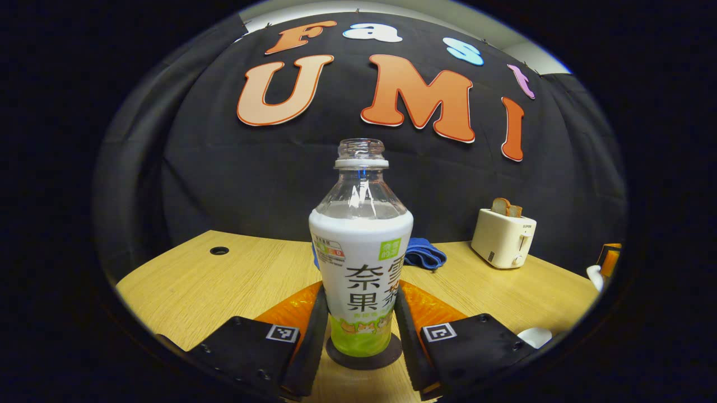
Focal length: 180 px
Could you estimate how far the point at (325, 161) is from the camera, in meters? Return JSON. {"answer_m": 0.423}
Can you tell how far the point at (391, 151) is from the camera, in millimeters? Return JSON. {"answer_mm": 427}
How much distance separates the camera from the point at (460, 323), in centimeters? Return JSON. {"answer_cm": 5.8}
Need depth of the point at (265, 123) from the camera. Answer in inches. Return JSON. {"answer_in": 15.1}
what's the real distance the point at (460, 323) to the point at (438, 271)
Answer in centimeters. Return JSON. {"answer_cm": 34.6}
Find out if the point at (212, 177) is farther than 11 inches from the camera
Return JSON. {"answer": true}
